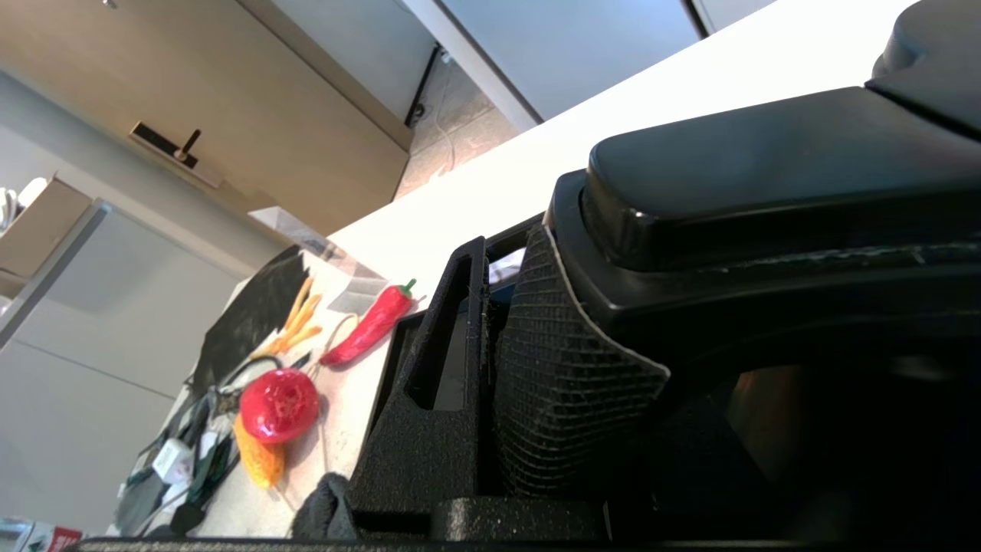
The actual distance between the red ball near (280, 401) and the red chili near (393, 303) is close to 15.2 cm.
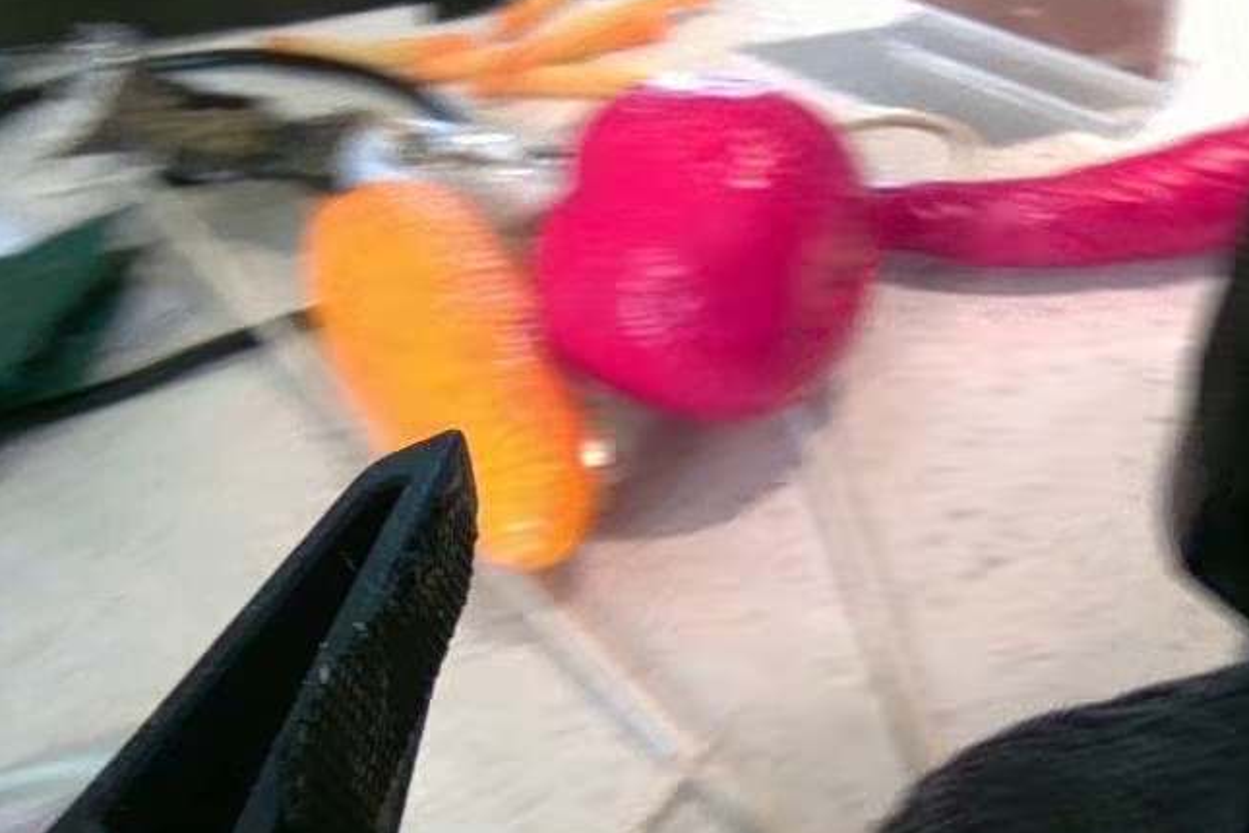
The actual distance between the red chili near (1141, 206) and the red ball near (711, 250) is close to 13.2 cm.
